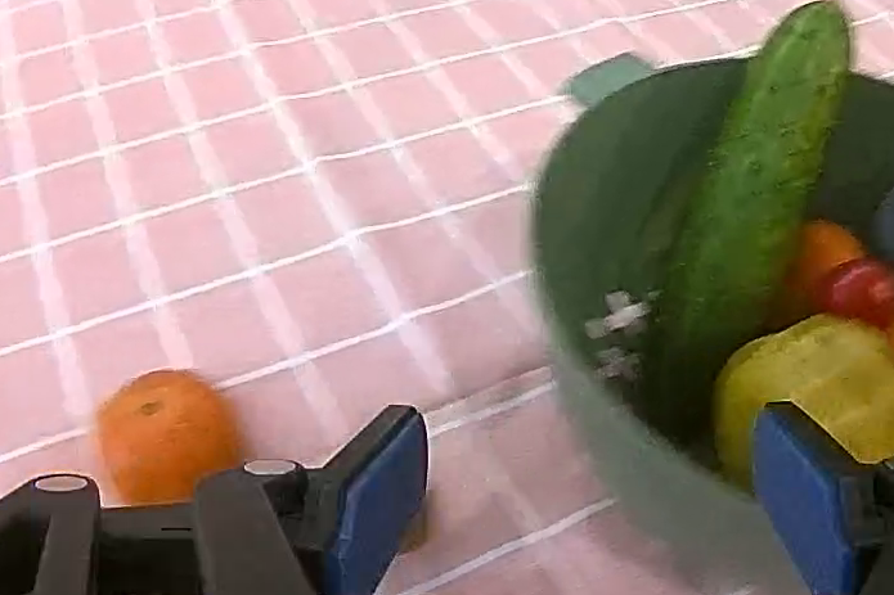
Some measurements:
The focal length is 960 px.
Query: Would the cucumber need to be nudged right or left to be horizontally centred in the image?
Result: left
Query: With the red tomato at [858, 288] as the reference, is the pink cloth at [71, 159] down or up on screen?
Result: up
Query: Going by the image alone, is the red tomato at [858, 288] on the right or the left of the pink cloth at [71, 159]?
Result: right
Query: Does the cucumber measure wider than 2.2 centimeters?
Result: Yes
